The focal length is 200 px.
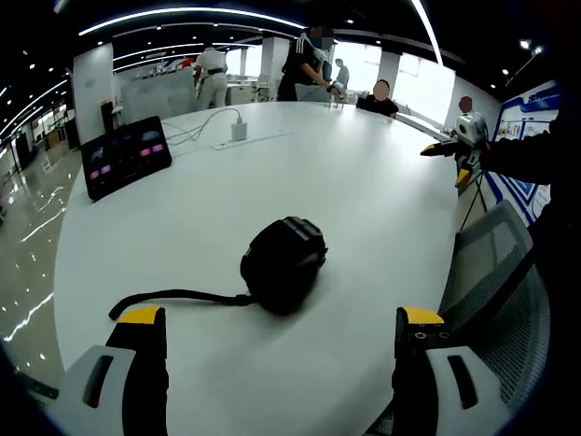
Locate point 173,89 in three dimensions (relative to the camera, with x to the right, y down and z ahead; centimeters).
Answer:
(-65.4, -73.1, 79.4)

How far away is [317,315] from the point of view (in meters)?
0.20

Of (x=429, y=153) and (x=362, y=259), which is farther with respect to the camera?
(x=429, y=153)

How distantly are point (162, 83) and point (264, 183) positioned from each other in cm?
100.0

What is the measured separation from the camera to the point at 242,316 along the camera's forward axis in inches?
7.31

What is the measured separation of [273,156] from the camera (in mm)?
492

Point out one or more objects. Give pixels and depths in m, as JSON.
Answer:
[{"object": "table", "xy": [367, 180], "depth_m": 0.458}, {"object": "tape measure", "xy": [283, 262], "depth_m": 0.159}]

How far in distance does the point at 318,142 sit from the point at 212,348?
62.8 cm

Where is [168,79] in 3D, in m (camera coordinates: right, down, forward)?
(-0.681, -0.779, 0.744)

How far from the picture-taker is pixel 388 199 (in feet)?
1.33

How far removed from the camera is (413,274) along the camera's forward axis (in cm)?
25.8

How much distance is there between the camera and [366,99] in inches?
71.47

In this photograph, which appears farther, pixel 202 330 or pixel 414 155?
pixel 414 155

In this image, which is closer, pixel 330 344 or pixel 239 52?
pixel 330 344

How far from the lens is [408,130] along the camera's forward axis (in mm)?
1289

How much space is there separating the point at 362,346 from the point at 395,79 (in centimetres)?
612.8

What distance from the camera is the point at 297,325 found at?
0.616 ft

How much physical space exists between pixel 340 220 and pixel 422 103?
18.642 ft
